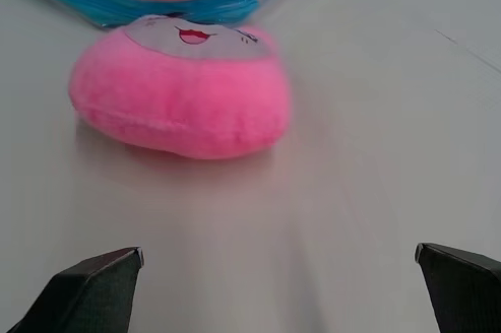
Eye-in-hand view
Verify: width of the pink plush toy at <184, 87> > 1 inch?
a: No
b: Yes
b
I'd like the real length of the pink plush toy at <184, 87>, please.
a: 3.7 inches
b: 0.9 inches
c: 1.8 inches
a
i need the depth for the pink plush toy at <184, 87>
a: 6.3 inches
b: 13.6 inches
a
